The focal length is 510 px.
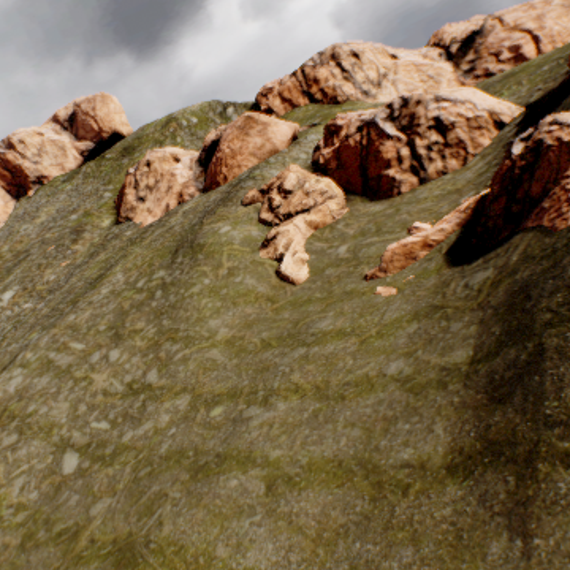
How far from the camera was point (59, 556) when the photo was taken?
48.6ft

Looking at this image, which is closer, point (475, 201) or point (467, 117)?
point (475, 201)

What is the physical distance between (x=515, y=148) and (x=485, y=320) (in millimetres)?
7513

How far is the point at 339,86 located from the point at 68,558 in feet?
184

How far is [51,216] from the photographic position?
212ft

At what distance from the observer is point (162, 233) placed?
127 ft

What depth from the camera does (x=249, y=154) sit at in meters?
41.8

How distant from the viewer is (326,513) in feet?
37.6

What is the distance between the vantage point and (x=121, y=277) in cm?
3400

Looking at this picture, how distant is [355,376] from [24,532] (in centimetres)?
1239

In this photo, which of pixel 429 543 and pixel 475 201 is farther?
pixel 475 201

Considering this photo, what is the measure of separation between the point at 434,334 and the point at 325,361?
380 cm

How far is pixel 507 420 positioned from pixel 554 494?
6.50ft

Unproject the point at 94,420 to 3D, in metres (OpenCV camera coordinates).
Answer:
(-8.31, 5.82, 21.44)

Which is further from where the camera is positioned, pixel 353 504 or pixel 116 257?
pixel 116 257

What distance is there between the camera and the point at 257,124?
42.1m

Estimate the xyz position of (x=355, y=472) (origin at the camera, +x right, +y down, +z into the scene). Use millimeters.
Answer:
(1522, 4235, 12139)

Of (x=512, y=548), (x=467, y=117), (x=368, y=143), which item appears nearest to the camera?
(x=512, y=548)

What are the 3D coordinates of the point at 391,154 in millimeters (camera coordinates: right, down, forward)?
(6351, -8049, 31483)

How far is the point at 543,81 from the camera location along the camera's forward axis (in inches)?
1375

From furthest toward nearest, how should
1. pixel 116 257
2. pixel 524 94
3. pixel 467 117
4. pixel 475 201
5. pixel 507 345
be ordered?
1. pixel 116 257
2. pixel 524 94
3. pixel 467 117
4. pixel 475 201
5. pixel 507 345

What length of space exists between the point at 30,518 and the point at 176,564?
872cm

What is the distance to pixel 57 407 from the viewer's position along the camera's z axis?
23112mm
